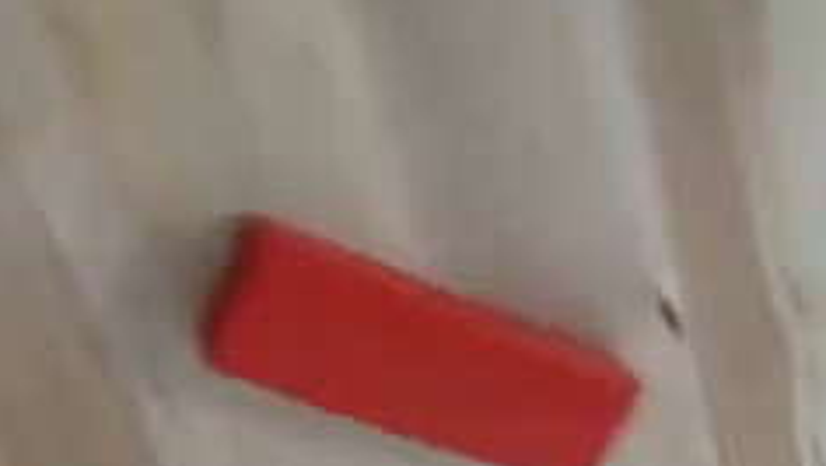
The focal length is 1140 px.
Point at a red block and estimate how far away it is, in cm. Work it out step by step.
Position in the image: (425, 362)
Opposite edges: (218, 284), (617, 436)
Size in the image = √((617 − 218)² + (436 − 284)²) = 427 px
Real size ≈ 8.0 cm
Distance = focal length × real size / size in the image = 1140 × 8.0 / 427 = 21.4 cm
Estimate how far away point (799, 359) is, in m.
0.230
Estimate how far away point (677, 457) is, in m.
0.235
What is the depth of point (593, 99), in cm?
19.9
